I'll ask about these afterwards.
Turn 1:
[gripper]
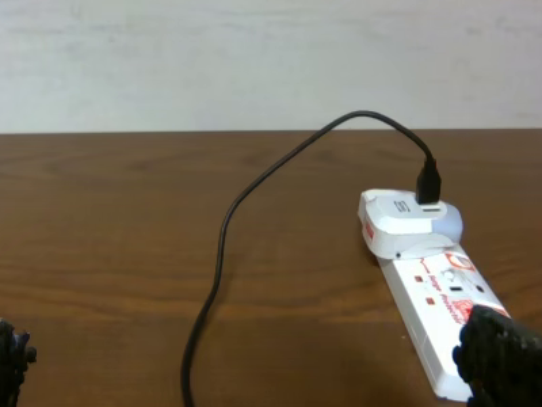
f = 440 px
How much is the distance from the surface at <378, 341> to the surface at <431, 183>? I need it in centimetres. approximately 12.4 centimeters
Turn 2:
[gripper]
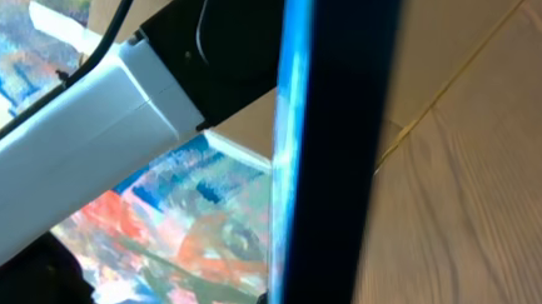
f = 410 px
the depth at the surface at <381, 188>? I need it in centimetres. approximately 73.7 centimeters
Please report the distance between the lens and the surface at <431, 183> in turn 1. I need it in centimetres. approximately 34.5 centimeters
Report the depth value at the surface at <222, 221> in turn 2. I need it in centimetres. approximately 98.0 centimeters
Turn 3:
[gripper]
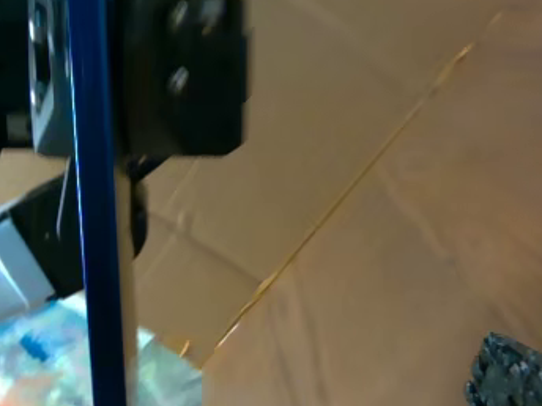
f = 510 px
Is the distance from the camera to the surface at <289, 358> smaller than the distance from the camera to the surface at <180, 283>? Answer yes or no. yes
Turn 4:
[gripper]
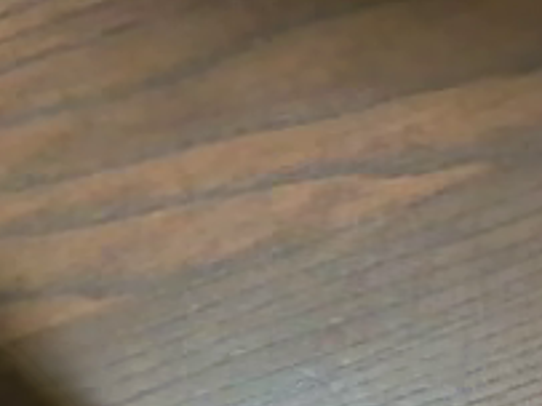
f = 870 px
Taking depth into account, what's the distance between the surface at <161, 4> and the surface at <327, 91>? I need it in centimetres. approximately 5.1 centimeters
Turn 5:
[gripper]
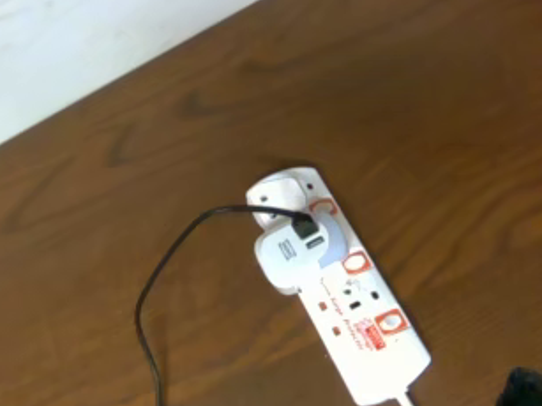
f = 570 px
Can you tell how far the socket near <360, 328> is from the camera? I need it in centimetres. approximately 45.2 centimeters
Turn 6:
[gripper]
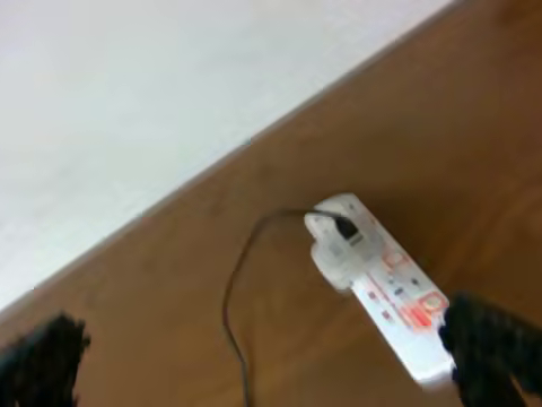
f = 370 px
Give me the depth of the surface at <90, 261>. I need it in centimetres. approximately 60.4 centimeters
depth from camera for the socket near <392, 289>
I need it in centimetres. approximately 35.1 centimeters
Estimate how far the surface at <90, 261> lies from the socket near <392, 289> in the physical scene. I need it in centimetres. approximately 49.2 centimeters
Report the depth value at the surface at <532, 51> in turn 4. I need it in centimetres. approximately 23.2 centimeters
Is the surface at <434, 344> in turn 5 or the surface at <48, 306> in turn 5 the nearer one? the surface at <434, 344> in turn 5
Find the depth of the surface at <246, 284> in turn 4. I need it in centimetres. approximately 23.7 centimeters
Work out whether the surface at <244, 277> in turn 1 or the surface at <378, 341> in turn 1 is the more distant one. the surface at <244, 277> in turn 1
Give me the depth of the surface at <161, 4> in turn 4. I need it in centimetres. approximately 24.1 centimeters
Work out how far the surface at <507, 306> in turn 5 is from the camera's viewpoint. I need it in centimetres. approximately 46.6 centimeters
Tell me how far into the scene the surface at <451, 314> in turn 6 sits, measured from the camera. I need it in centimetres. approximately 9.4 centimeters
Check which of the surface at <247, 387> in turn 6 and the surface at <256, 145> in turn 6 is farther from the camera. the surface at <256, 145> in turn 6
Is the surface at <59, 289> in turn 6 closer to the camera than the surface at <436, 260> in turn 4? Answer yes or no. no
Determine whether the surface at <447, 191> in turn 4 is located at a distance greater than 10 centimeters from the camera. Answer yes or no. yes
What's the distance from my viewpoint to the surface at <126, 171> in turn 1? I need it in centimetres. approximately 50.4 centimeters
